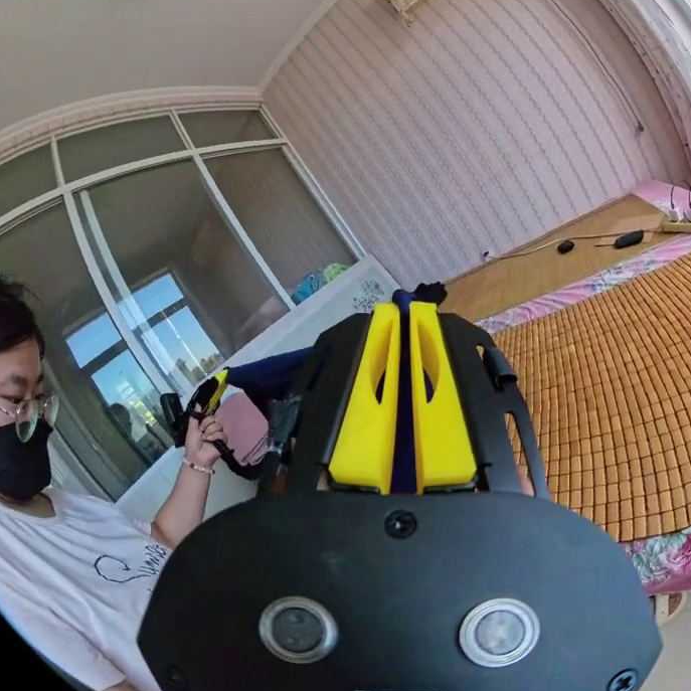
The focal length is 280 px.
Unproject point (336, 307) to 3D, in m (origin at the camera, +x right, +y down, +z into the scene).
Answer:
(-0.072, -0.283, 2.117)

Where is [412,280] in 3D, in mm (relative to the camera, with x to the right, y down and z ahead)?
(616, -601, 2505)

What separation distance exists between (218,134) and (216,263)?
46.51 inches

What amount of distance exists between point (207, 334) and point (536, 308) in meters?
1.823

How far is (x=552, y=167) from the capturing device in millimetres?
1331

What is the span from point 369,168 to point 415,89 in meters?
0.777

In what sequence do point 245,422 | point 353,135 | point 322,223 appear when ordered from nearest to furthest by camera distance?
point 245,422 → point 353,135 → point 322,223

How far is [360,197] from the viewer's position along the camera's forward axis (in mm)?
2301

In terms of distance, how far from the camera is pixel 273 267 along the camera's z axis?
6.881ft

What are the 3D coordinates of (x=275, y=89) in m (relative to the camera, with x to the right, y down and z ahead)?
(-0.851, -2.454, 2.045)

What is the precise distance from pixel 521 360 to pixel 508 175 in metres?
1.541

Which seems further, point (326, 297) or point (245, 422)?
point (326, 297)

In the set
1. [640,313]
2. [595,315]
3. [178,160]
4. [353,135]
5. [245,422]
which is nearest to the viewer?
[640,313]

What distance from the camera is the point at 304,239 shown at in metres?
2.335

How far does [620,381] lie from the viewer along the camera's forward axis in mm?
498

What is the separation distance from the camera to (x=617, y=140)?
941 millimetres

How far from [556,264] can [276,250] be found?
1.966m

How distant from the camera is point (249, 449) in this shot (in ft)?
3.381

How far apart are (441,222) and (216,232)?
173.2 centimetres

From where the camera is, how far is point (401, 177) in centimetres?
199.6

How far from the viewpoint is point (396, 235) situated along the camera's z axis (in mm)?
2336

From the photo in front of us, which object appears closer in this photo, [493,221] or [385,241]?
[493,221]
